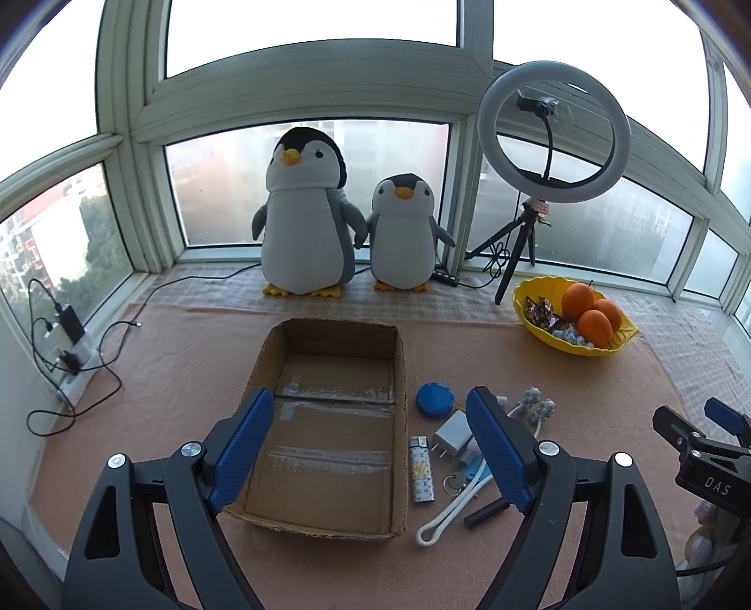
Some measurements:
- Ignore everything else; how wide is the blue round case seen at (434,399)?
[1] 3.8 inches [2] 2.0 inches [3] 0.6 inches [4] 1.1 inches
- 2
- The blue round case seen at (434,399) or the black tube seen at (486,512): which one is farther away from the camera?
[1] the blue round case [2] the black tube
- 1
